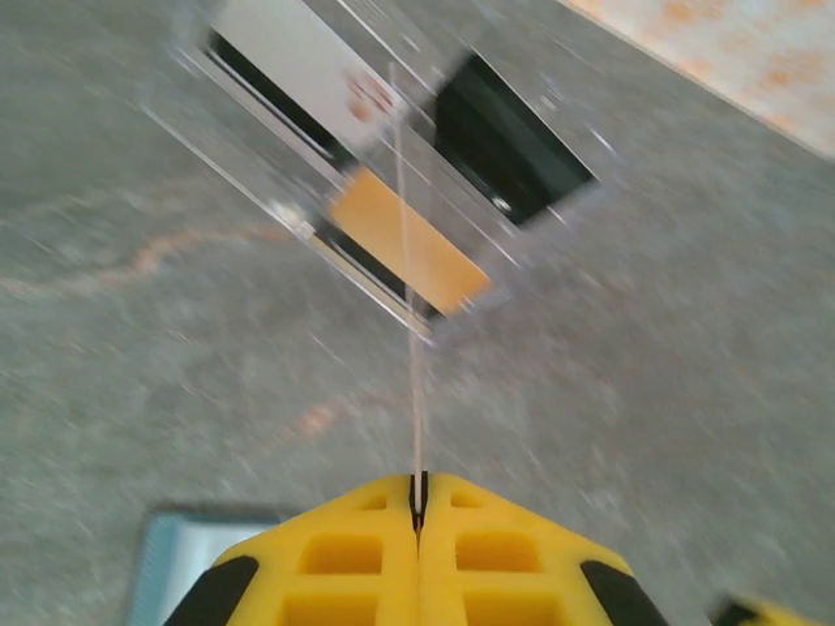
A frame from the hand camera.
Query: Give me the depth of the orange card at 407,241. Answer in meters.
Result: 0.263 meters
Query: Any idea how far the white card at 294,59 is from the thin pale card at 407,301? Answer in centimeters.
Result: 13.3 centimeters
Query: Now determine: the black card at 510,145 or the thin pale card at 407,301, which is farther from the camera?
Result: The thin pale card
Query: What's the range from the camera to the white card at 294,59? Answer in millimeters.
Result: 230 millimeters
